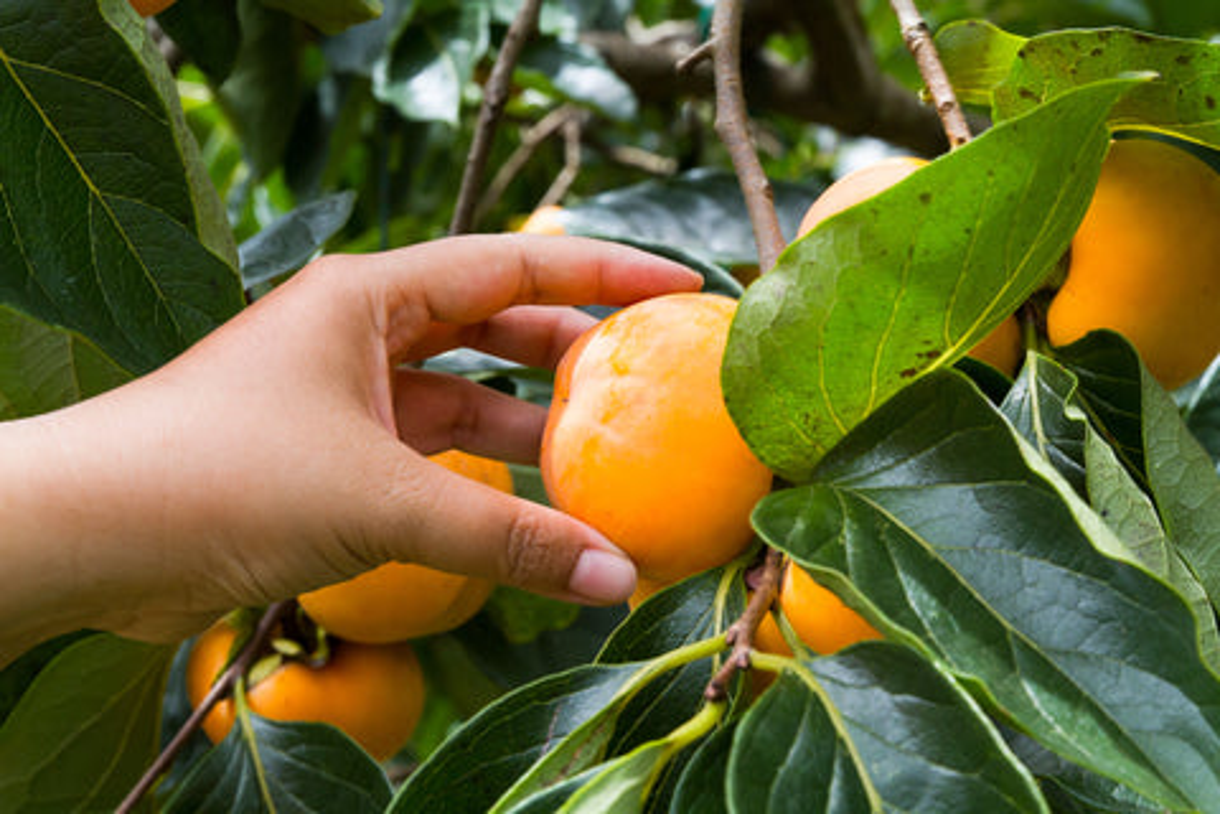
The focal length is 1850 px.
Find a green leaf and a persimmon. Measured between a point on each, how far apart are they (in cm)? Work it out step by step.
Green leaf: at (908, 281), depth ≈ 41.3 cm
Persimmon: at (654, 438), depth ≈ 45.5 cm
Offset in the image plane ≈ 6.6 cm
Depth offset = 45.5 − 41.3 = 4.2 cm
Straight-line distance = √(offset in the image plane² + depth offset²) = √(6.6² + 4.2²) = 7.8 cm
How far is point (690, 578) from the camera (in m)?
0.470
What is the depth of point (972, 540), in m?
0.413
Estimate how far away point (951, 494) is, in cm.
42.0
